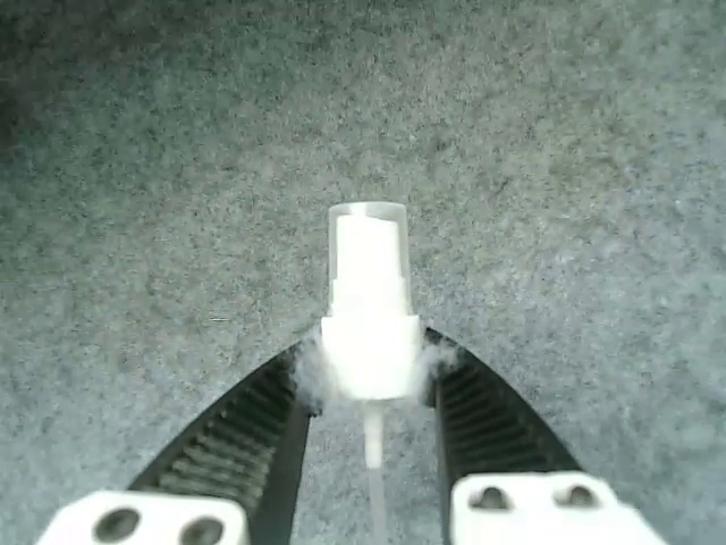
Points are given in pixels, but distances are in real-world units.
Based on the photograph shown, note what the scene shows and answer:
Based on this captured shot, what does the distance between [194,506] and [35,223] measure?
19.1 centimetres

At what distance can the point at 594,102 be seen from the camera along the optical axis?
19.2 cm

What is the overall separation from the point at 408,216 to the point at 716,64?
0.125 metres

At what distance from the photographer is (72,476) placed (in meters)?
0.218

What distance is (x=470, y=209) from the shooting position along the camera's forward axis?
19.9 centimetres

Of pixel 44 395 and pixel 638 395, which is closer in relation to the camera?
pixel 638 395

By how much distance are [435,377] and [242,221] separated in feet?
0.405

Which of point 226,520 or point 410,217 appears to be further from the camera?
point 410,217

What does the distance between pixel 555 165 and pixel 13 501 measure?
26.6 centimetres

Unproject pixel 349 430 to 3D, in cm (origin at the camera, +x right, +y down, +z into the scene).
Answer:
(-0.5, 6.5, 20.6)

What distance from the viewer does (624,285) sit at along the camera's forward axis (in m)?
0.194

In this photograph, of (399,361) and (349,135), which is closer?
(399,361)

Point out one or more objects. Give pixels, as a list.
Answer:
- thin dip tube (372, 454)

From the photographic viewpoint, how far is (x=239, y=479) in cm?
8.2

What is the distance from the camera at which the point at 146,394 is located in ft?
0.701

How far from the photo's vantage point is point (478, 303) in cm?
20.0

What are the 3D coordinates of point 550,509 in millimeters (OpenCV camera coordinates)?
(25, 32, 69)

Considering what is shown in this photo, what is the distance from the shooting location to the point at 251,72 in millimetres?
204
